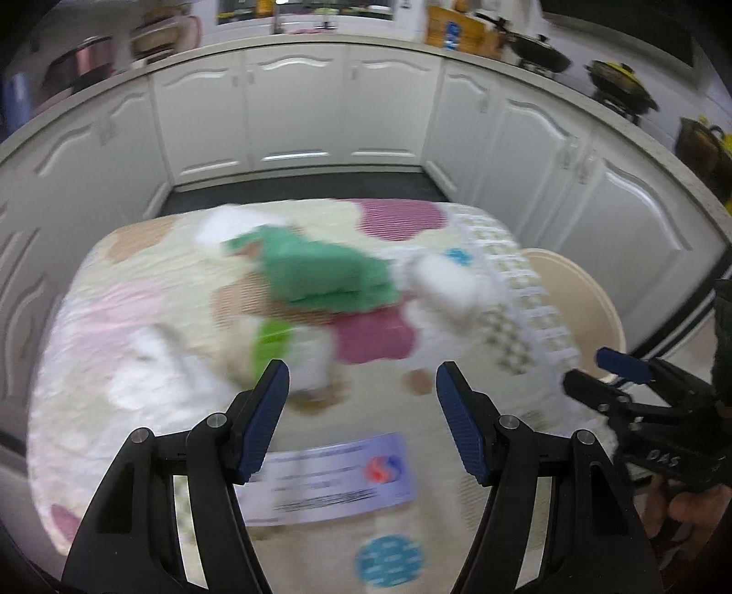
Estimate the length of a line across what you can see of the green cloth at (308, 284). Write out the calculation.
Real size ≈ 5.3 cm
Edges: (301, 308), (321, 242)
Size in the image = √((321 - 301)² + (308 - 242)²) = 69 px
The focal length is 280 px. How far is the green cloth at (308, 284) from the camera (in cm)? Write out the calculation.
Distance from the camera = focal length × real size / size in the image = 280 × 5.3 / 69 = 21.5 cm
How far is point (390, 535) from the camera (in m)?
0.128
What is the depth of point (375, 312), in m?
0.233
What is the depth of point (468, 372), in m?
0.206
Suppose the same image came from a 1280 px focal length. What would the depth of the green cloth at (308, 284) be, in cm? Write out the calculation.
Distance from the camera = focal length × real size / size in the image = 1280 × 5.3 / 69 = 98.3 cm
